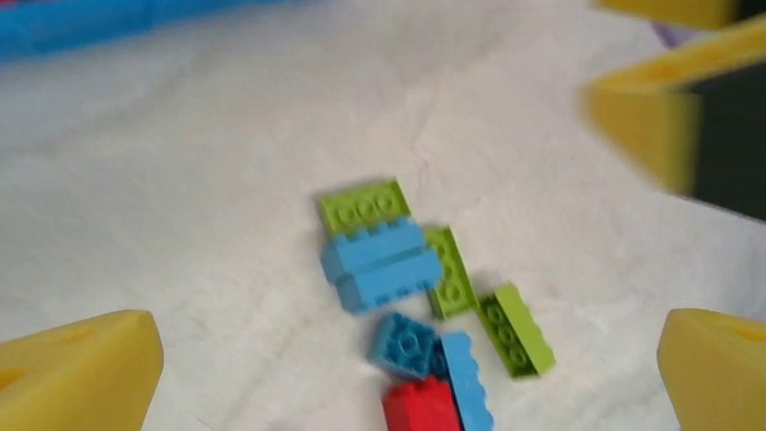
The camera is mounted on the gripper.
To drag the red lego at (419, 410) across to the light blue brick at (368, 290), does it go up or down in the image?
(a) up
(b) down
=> a
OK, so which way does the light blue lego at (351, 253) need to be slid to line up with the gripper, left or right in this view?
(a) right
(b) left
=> a
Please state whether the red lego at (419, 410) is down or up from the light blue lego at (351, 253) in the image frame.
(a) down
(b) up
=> a
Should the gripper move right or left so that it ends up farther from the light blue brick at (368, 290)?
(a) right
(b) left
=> a
